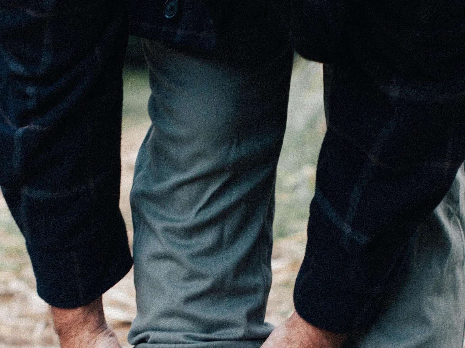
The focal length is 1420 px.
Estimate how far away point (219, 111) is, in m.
1.251
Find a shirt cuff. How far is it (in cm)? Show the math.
Position in the image: (78, 273)
Opposite edges: (35, 283), (130, 263)
Size in the image = sqrt((130 - 35)^2 + (283 - 263)^2) = 97 px
Actual size ≈ 8.8 cm
Depth = focal length * actual size / size in the image = 1420 * 8.8 / 97 = 128.8 cm
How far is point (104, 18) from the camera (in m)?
1.205
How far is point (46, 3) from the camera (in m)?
1.169
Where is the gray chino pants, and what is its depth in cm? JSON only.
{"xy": [233, 268], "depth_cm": 130.5}
